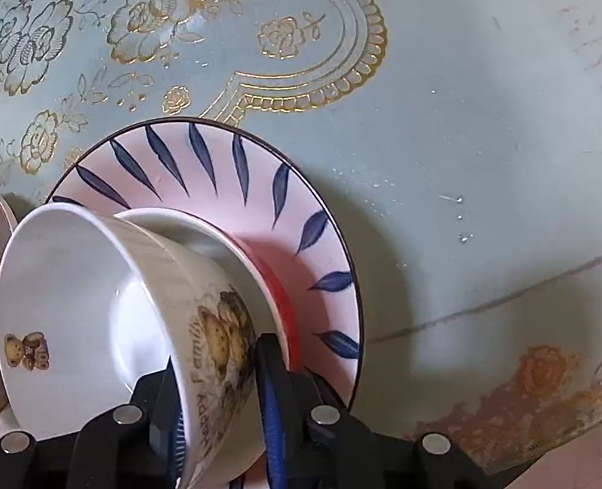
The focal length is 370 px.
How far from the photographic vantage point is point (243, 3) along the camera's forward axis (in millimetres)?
205

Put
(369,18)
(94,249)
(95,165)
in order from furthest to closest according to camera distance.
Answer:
(369,18) → (95,165) → (94,249)

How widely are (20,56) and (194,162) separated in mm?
305

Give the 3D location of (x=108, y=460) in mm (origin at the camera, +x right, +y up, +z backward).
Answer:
(-35, -42, -55)

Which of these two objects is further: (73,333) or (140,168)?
(140,168)

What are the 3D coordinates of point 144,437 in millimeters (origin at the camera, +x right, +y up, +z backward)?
(-33, -43, -68)

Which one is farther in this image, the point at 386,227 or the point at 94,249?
the point at 386,227

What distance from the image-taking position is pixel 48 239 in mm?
108

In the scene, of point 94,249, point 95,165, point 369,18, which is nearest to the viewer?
point 94,249

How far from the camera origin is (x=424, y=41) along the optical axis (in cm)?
17.8

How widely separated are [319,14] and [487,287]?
0.177 m

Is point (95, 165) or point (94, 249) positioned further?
point (95, 165)

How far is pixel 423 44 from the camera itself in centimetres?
17.8

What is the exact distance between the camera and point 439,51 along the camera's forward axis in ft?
0.575

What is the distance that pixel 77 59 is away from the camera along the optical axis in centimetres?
23.7

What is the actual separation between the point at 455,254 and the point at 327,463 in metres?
0.127

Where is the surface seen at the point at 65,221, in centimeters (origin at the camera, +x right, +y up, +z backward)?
(-7.6, 0.8, -10.3)

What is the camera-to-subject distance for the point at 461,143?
0.170 meters

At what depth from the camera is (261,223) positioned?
16.7 cm

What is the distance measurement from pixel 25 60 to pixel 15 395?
33.3cm

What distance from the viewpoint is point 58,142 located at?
0.232m

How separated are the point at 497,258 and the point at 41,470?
7.44 inches

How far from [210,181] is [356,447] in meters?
0.132
